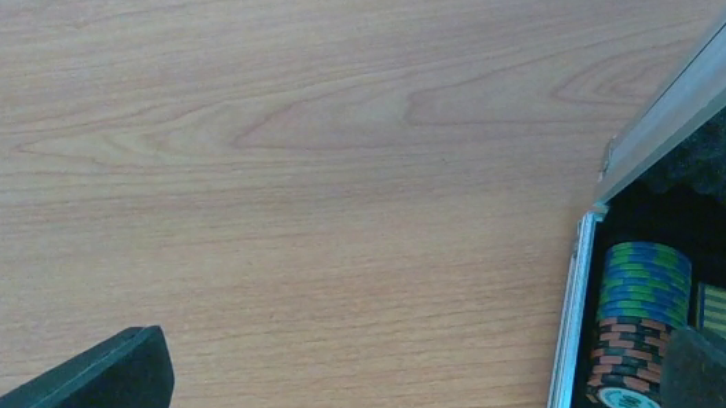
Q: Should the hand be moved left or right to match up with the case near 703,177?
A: right
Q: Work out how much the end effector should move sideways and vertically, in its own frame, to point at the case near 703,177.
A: right 12.4 cm, then down 3.0 cm
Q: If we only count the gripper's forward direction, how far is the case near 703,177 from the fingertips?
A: 13.7 cm
